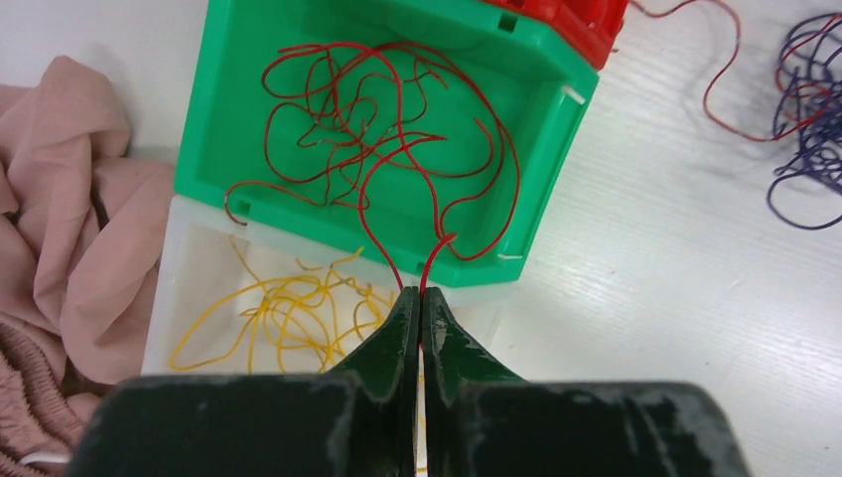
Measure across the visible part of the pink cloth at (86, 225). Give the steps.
Actual size: about 17.4 cm
Edge pixels: (86, 67), (86, 377)
Size in the image = 377 - 67 = 310 px
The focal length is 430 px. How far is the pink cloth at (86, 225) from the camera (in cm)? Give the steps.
Depth = focal length * actual size / size in the image = 430 * 17.4 / 310 = 24.1 cm
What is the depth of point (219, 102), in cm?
19.5
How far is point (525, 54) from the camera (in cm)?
18.8
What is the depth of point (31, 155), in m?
0.23
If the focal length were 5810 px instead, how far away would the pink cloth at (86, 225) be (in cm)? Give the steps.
Depth = focal length * actual size / size in the image = 5810 * 17.4 / 310 = 326.1 cm
